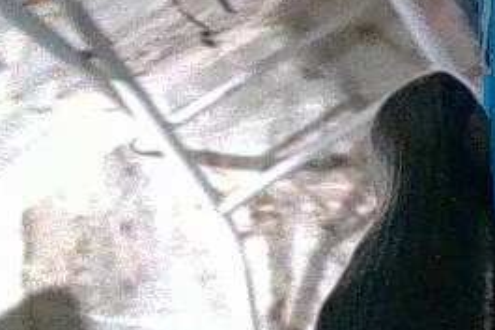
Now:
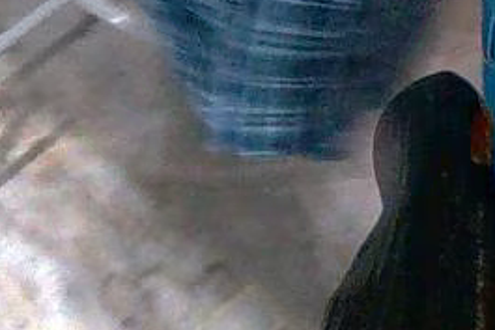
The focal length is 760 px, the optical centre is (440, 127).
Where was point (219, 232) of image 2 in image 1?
out of view
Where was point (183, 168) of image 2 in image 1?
out of view
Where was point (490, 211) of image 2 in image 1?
on the gripper
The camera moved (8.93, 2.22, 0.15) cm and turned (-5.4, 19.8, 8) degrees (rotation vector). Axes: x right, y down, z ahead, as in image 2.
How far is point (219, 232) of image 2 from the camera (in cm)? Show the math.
In image 1: out of view, so can't triangulate
Estimated depth: about 82.4 cm
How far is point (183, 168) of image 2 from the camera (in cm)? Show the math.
In image 1: out of view, so can't triangulate
Estimated depth: about 87.1 cm
